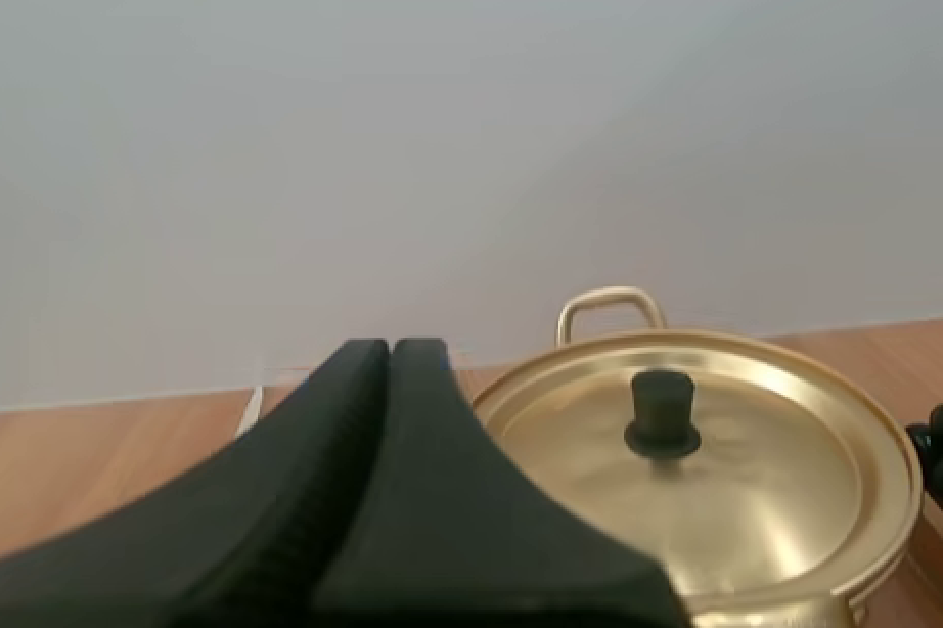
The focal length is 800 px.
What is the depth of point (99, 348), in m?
0.518
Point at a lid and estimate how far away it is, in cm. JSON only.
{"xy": [725, 453], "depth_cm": 29.0}
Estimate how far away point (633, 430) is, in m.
0.303
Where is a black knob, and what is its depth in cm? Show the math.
Pixel: (661, 432)
Opposite edges: (654, 369), (665, 458)
Size in pixels = sqrt((665 - 654)**2 + (458 - 369)**2) = 90 px
Actual size ~ 3.2 cm
Depth = focal length * actual size / size in pixels = 800 * 3.2 / 90 = 28.4 cm
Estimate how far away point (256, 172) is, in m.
0.479
